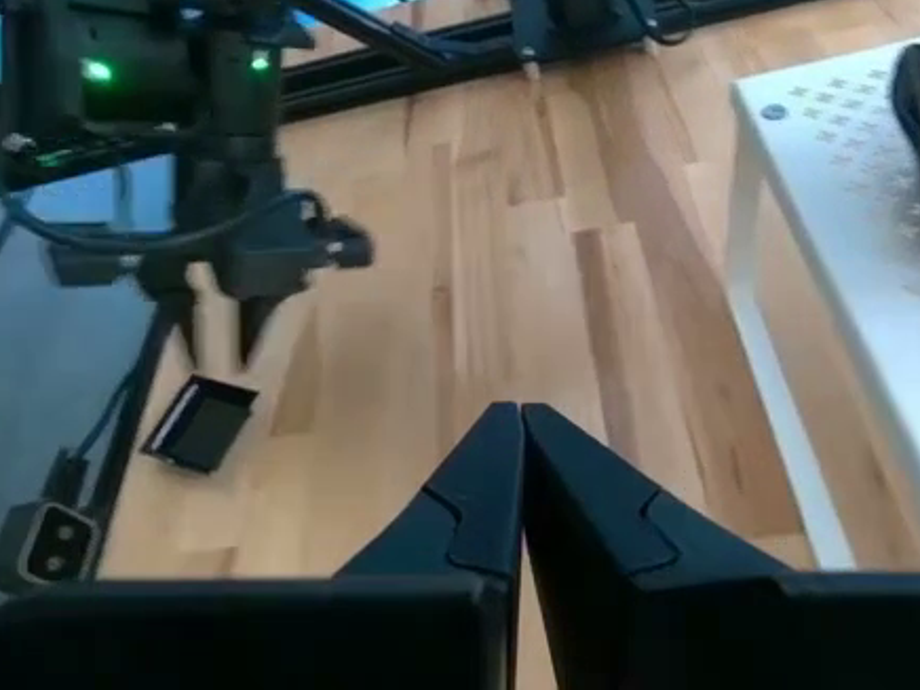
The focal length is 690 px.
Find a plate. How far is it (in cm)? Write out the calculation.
Location: (203, 427)
Edges: (175, 466), (225, 382)
Span in the image = sqrt((225 - 175)^2 + (466 - 382)^2) = 98 px
Real span ≈ 6.3 cm
Depth = focal length * real span / span in the image = 690 * 6.3 / 98 = 44.4 cm
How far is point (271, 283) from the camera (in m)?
0.363
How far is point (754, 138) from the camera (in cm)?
29.5
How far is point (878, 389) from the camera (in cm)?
21.0
